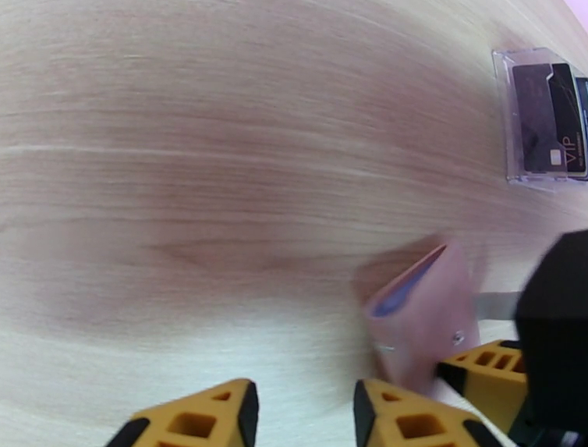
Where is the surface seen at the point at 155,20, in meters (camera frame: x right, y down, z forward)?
(-0.062, -0.091, 0.114)

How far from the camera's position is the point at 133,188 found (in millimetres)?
117

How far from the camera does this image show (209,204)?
0.420 feet

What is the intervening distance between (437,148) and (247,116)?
106 mm

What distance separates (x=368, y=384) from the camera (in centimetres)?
8.3

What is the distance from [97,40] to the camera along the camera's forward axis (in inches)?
4.15

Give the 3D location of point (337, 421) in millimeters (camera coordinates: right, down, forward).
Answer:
(23, 108, 154)

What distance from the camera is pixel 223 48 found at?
0.126 m

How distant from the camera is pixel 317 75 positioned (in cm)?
14.2

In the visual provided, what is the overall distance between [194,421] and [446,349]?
14.3 centimetres

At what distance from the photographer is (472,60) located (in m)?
0.182

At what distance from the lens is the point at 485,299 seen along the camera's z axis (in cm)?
18.3

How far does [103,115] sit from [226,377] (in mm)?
124

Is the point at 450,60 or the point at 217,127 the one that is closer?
the point at 217,127

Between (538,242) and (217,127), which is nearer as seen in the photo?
(217,127)

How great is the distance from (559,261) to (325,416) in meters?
0.139

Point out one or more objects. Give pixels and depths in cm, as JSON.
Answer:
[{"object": "card holder", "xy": [420, 319], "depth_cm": 14.7}, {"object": "table", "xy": [221, 143], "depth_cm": 12.9}]

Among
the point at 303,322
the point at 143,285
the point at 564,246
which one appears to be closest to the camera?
the point at 564,246
